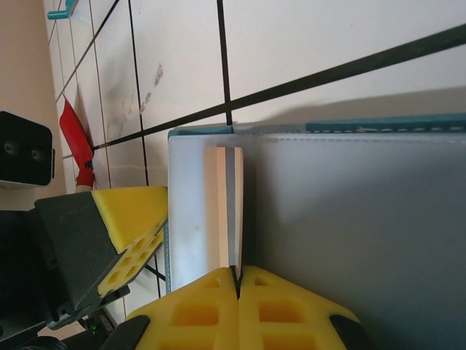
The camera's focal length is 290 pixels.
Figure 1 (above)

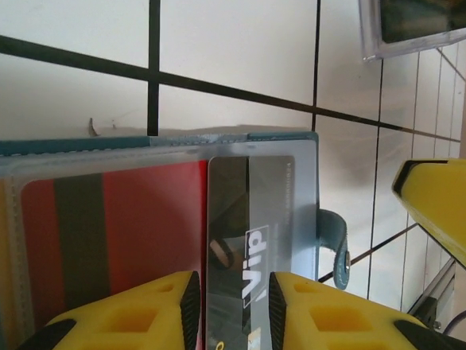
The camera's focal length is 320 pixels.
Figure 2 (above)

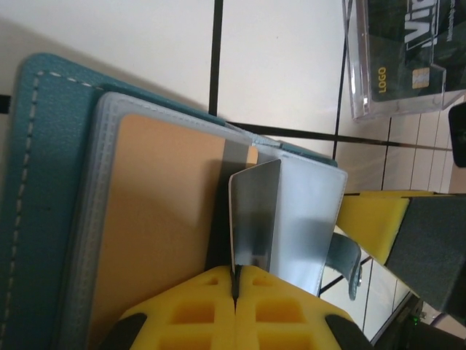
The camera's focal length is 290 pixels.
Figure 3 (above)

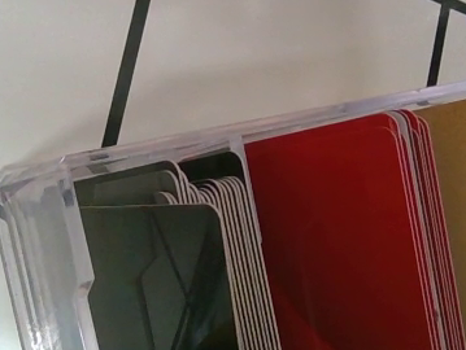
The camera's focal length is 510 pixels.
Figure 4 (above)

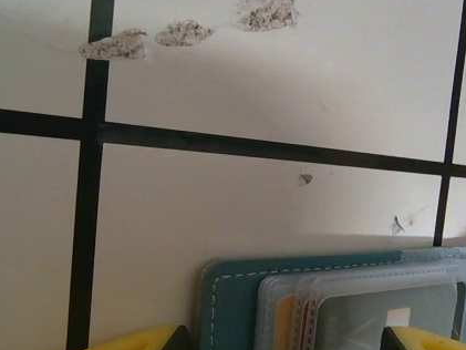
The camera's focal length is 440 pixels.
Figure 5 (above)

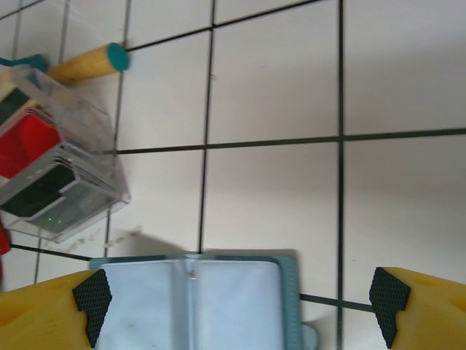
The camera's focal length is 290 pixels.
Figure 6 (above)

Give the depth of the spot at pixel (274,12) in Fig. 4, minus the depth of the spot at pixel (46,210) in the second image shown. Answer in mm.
90 mm.
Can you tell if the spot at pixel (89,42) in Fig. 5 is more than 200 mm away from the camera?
No.
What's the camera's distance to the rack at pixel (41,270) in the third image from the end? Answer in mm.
Around 129 mm.
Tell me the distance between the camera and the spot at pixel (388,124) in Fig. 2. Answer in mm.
Around 256 mm.
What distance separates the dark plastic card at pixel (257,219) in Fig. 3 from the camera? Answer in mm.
Around 108 mm.
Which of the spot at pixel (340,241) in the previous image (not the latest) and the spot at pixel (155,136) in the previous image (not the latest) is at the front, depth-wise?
The spot at pixel (155,136) in the previous image (not the latest).
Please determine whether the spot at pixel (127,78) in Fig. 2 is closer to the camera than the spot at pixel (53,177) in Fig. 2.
No.
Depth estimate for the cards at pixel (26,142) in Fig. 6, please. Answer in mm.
Around 239 mm.
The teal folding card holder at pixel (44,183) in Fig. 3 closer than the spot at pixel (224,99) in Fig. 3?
Yes.
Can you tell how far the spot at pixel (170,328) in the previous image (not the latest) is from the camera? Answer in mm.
Around 89 mm.
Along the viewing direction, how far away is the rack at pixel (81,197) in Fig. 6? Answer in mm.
Around 234 mm.
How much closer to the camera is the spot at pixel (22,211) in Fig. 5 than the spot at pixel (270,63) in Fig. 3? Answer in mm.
42 mm.
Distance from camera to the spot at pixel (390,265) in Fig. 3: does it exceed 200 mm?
No.
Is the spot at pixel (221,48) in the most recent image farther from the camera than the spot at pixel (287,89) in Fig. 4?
Yes.
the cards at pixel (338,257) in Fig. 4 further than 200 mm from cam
No.
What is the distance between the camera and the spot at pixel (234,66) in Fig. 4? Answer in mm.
Around 154 mm.
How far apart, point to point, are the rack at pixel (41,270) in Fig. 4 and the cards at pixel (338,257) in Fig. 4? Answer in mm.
Around 76 mm.
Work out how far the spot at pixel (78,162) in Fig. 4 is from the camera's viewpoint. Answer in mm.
Around 136 mm.
